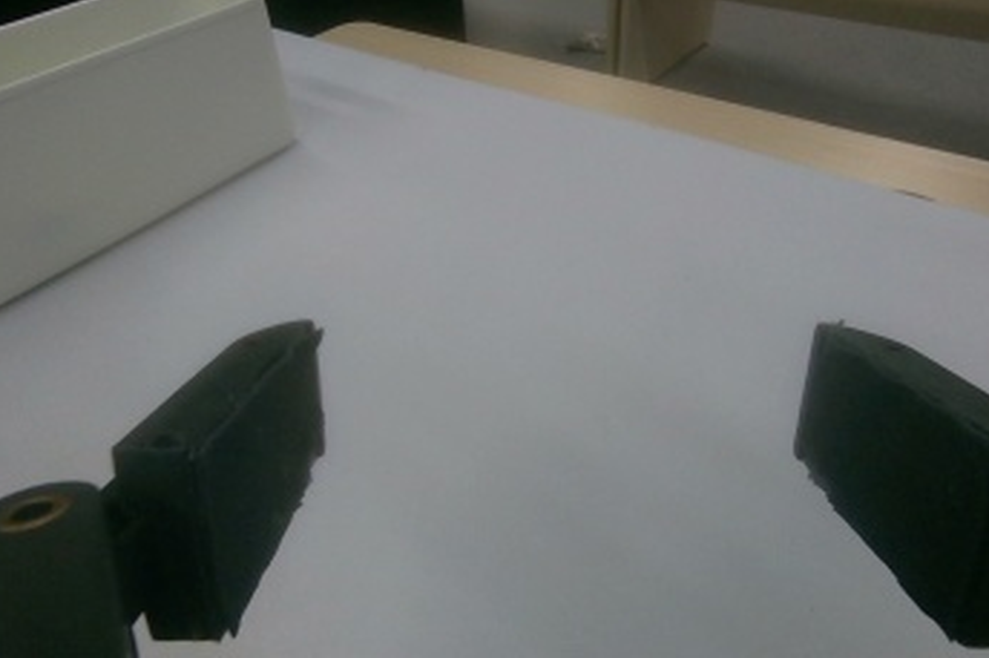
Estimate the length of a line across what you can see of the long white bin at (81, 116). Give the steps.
Actual span: about 13.1 cm
Opposite edges: (2, 30), (112, 239)
Span in pixels = sqrt((112 - 2)^2 + (239 - 30)^2) = 236 px
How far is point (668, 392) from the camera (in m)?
0.25
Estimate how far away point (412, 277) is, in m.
0.31
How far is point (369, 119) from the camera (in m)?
0.44
